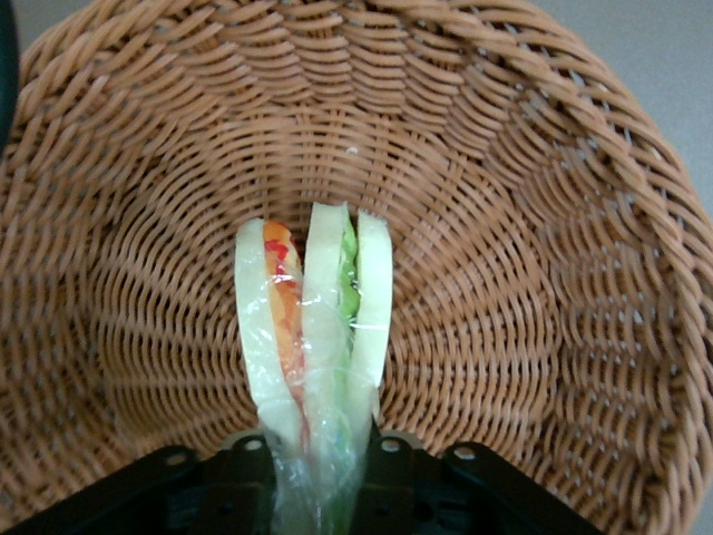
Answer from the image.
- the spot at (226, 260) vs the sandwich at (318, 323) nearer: The sandwich at (318, 323)
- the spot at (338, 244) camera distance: 156 millimetres
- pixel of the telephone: Not in the image
